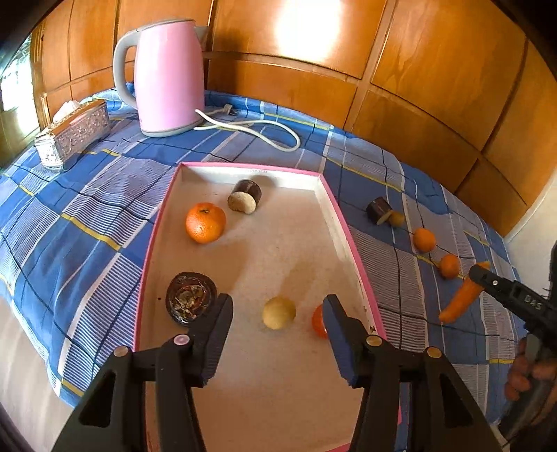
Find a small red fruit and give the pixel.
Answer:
[319,322]

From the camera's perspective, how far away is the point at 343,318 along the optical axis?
91 mm

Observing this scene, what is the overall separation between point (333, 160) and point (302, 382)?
0.362m

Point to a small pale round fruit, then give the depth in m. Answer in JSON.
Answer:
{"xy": [279, 312], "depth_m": 0.152}

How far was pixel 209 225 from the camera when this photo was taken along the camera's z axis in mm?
183

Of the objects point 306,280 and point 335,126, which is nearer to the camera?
point 306,280

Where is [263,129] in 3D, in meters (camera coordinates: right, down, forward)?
(-0.027, -0.234, 0.397)

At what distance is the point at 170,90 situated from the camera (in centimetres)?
27.4

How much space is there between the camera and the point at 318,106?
1.391 feet

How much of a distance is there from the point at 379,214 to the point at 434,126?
36.1 cm

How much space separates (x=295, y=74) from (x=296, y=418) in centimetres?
57.6

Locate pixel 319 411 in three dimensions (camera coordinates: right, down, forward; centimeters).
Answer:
(3.4, 13.4, 12.7)

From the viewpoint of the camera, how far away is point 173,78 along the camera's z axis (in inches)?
10.24

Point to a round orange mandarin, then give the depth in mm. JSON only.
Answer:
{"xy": [205, 223], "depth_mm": 182}

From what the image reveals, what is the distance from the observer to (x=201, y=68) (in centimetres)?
28.9

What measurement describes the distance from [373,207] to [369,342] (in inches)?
9.64

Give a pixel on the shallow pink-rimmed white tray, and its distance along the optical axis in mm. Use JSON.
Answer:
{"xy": [301, 232], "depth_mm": 239}

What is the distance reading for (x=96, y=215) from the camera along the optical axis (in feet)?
0.654

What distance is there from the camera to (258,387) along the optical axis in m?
0.134

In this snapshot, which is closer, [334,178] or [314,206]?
[314,206]

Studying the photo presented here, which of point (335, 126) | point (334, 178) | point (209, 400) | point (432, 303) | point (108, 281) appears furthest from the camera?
point (335, 126)
